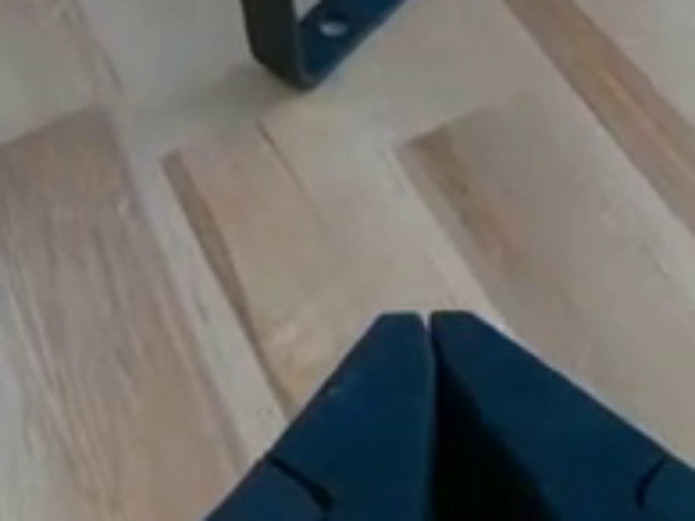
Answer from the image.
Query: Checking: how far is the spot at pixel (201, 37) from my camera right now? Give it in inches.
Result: I'd estimate 10.8 in.
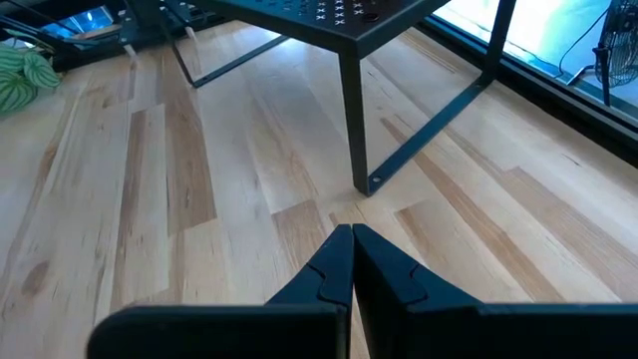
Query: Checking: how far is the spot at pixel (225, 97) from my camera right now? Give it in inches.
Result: I'd estimate 16.4 in.
